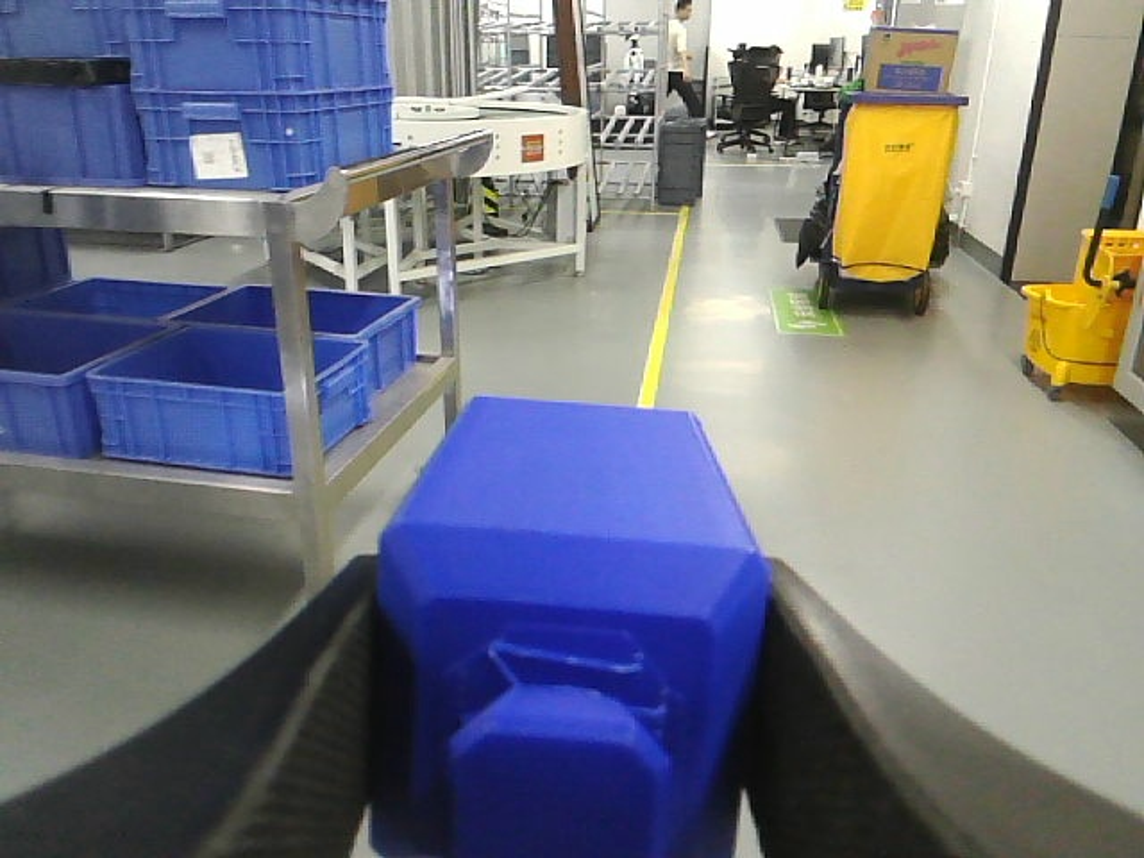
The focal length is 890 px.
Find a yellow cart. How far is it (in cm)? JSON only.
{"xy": [900, 142], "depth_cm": 360.1}
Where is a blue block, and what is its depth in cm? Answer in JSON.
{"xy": [569, 546], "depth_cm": 10.4}
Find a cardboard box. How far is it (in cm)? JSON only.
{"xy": [919, 67], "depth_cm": 372.1}
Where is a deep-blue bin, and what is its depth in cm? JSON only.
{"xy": [197, 397], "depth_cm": 157.5}
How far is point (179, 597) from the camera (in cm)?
190.1
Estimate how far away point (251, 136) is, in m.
1.50
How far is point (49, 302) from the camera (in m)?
2.05
